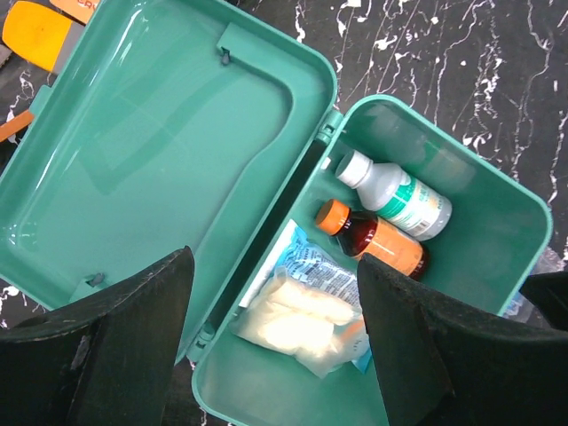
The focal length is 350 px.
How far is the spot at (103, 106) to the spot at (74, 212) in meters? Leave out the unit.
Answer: 0.074
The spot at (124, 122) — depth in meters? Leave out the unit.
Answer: 0.234
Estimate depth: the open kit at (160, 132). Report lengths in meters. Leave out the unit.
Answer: 0.233
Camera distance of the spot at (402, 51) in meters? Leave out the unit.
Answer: 0.322
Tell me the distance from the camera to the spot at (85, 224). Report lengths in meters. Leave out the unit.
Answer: 0.234
